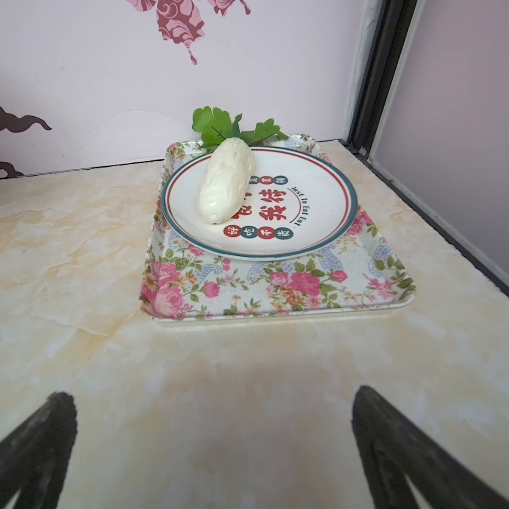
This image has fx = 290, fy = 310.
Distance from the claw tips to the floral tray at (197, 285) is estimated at sixteen centimetres.
